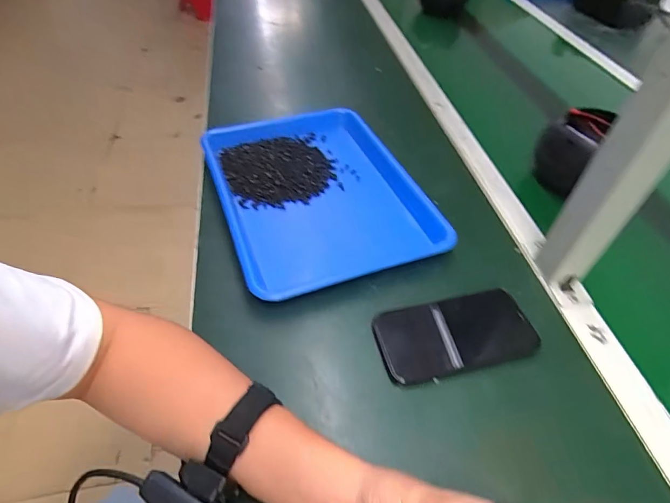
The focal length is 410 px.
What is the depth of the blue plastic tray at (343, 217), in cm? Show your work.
Edges: (248, 285), (450, 225)
Real span ≈ 28.0 cm
Span in the image = √((450 - 248)² + (285 - 225)²) = 211 px
Distance from the camera = focal length × real span / span in the image = 410 × 28.0 / 211 = 54.4 cm
